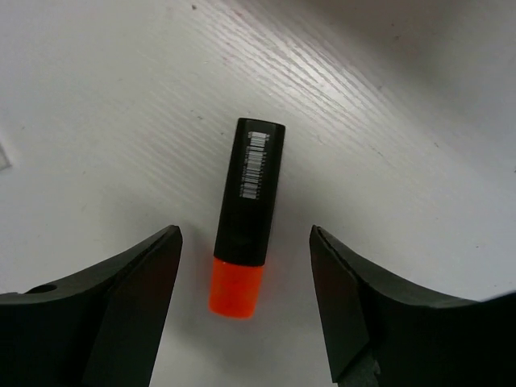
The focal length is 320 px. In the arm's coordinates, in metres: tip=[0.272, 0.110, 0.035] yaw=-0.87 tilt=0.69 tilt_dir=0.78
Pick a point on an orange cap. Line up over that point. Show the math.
Orange cap: at (235, 282)
Going straight down, the gripper lands at: (246, 227)
Gap right in the image ≈ -0.006 m
Gap up in the image ≈ -0.030 m
Image right, in the arm's axes = (cos(yaw), sin(yaw)) = (cos(-0.87), sin(-0.87)) = (0.645, -0.764)
Image up, in the arm's axes = (-sin(yaw), cos(yaw)) = (0.764, 0.645)
Move = gap right * image right + gap up * image up = -0.006 * (0.645, -0.764) + (-0.030) * (0.764, 0.645) = (-0.027, -0.015) m
Target = tip + move = (0.272, 0.110) + (-0.027, -0.015) = (0.245, 0.095) m
Distance to move = sqrt((-0.027)^2 + (-0.015)^2) = 0.031 m
Lined up before the move (within 0.02 m)? 0.031 >= 0.02, so no
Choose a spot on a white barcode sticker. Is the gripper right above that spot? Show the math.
White barcode sticker: at (255, 151)
Going straight down, the gripper lands at: (246, 227)
Gap right in the image ≈ 0.003 m
Gap up in the image ≈ 0.038 m
Image right, in the arm's axes = (cos(yaw), sin(yaw)) = (cos(-0.87), sin(-0.87)) = (0.645, -0.764)
Image up, in the arm's axes = (-sin(yaw), cos(yaw)) = (0.764, 0.645)
Move = gap right * image right + gap up * image up = 0.003 * (0.645, -0.764) + 0.038 * (0.764, 0.645) = (0.031, 0.022) m
Target = tip + move = (0.272, 0.110) + (0.031, 0.022) = (0.303, 0.132) m
Distance to move = sqrt(0.031^2 + 0.022^2) = 0.038 m
Lined up (within 0.02 m)? 0.038 >= 0.02, so no
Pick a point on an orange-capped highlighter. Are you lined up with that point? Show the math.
Orange-capped highlighter: at (253, 173)
Going straight down, the gripper lands at: (246, 227)
Gap right in the image ≈ 0.003 m
Gap up in the image ≈ 0.027 m
Image right, in the arm's axes = (cos(yaw), sin(yaw)) = (cos(-0.87), sin(-0.87)) = (0.645, -0.764)
Image up, in the arm's axes = (-sin(yaw), cos(yaw)) = (0.764, 0.645)
Move = gap right * image right + gap up * image up = 0.003 * (0.645, -0.764) + 0.027 * (0.764, 0.645) = (0.023, 0.015) m
Target = tip + move = (0.272, 0.110) + (0.023, 0.015) = (0.295, 0.125) m
Distance to move = sqrt(0.023^2 + 0.015^2) = 0.027 m
Lined up (within 0.02 m)? 0.027 >= 0.02, so no
